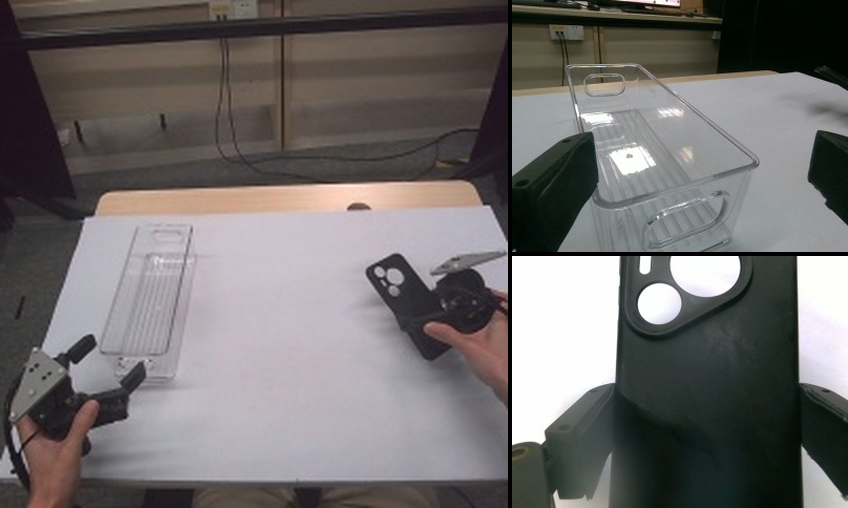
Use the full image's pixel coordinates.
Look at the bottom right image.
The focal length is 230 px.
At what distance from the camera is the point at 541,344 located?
0.171 m

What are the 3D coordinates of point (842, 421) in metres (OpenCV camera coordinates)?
(0.048, 0.012, 0.066)

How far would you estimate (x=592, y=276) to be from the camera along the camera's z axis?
19.6 centimetres

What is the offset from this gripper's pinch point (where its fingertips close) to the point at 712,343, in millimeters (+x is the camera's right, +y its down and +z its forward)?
(0, -20, -33)

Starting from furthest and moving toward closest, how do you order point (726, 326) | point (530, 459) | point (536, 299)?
point (536, 299) > point (726, 326) > point (530, 459)

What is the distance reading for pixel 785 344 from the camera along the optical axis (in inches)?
3.11

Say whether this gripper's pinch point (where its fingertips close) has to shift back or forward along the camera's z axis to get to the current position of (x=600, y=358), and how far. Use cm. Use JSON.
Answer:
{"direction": "forward", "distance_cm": 5.1}

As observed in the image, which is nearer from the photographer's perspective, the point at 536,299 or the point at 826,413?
the point at 826,413

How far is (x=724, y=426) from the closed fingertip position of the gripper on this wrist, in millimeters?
33

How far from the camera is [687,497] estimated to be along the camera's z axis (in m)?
0.081

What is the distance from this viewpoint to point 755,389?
7.9cm

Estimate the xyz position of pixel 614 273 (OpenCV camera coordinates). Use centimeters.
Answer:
(-5.6, -9.3, 19.6)

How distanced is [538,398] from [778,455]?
15.0cm

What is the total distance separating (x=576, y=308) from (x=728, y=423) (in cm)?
16.1

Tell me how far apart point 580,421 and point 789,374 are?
7.0 centimetres

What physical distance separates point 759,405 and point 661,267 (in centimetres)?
6.0

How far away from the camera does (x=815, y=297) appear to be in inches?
6.83

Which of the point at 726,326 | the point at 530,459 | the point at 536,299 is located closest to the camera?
the point at 530,459

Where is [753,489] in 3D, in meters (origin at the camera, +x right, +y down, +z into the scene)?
(0.027, 0.039, 0.082)

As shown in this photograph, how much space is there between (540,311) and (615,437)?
15.4cm

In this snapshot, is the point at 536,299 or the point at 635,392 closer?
the point at 635,392

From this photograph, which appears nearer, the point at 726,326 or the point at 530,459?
the point at 530,459

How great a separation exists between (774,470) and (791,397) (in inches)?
1.07

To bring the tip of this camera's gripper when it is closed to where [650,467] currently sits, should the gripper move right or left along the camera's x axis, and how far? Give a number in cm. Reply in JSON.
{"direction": "left", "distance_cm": 2.2}

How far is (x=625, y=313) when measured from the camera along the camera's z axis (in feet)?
0.262

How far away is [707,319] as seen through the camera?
79 millimetres

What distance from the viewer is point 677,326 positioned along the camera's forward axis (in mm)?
79
